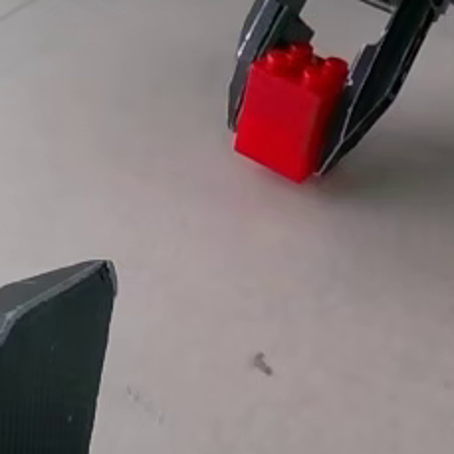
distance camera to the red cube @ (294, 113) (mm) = 284
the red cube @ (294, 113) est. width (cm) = 3.4
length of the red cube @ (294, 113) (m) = 0.049
